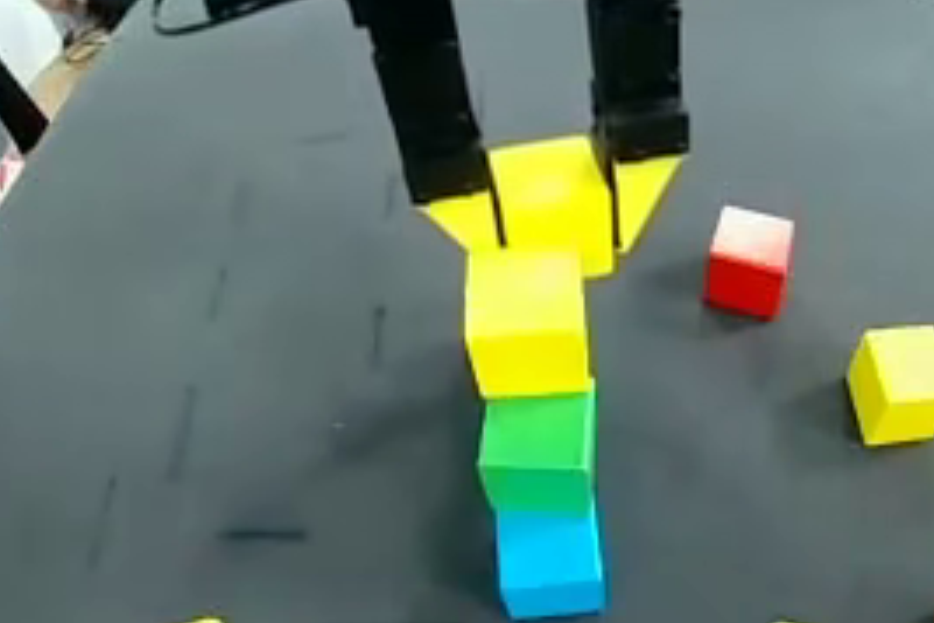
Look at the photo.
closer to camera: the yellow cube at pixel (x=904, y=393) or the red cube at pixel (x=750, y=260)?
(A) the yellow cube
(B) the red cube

(A) the yellow cube

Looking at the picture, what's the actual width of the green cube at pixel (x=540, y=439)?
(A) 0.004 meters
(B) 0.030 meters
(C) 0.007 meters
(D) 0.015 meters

(B) 0.030 meters

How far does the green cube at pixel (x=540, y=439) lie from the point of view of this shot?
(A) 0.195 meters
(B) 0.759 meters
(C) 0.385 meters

(A) 0.195 meters

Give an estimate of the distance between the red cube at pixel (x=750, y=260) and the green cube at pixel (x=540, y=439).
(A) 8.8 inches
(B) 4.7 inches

(B) 4.7 inches

